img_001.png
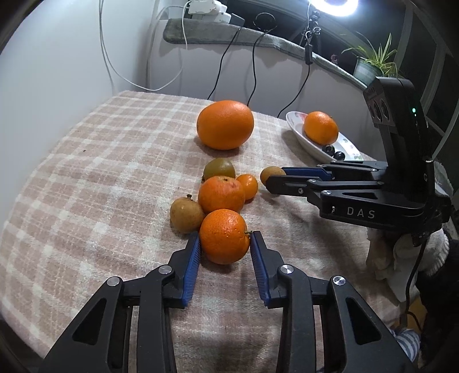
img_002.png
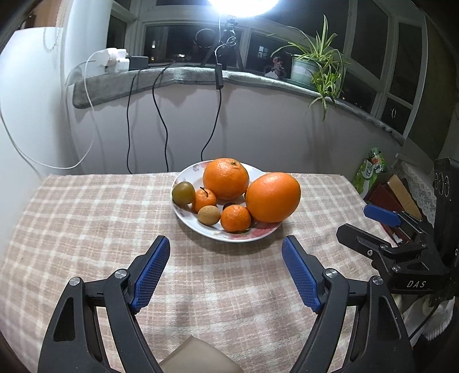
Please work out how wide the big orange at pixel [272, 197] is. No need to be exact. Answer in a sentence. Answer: I'd put it at 7cm.
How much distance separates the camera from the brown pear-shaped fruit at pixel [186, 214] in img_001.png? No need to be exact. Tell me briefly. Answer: 12cm, roughly.
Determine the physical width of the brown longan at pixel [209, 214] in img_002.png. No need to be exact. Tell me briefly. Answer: About 3cm, judging by the image.
